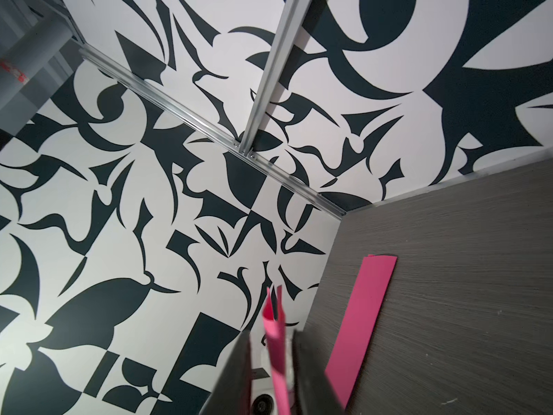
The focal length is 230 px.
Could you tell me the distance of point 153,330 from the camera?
0.626 metres

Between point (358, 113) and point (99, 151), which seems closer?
point (358, 113)

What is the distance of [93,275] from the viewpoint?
1.986 feet

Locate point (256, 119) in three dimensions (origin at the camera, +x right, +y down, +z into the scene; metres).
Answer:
(-0.049, -0.201, 0.571)

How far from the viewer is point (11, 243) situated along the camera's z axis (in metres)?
0.564

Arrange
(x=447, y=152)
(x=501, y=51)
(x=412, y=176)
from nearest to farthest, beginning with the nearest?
(x=501, y=51), (x=447, y=152), (x=412, y=176)

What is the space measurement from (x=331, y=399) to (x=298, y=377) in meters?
0.014

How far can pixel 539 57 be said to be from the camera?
0.274 meters

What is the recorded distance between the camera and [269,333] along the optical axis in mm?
87

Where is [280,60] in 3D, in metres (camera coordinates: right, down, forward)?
(0.008, -0.240, 0.407)

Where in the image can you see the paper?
(276, 344)

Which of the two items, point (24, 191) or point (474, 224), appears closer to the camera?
point (474, 224)

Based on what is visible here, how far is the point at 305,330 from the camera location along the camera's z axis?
68.0 cm

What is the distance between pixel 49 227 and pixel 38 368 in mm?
308

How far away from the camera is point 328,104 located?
0.473 meters

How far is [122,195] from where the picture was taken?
65.5 cm

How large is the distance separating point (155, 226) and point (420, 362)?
671mm

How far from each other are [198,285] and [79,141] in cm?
49.1
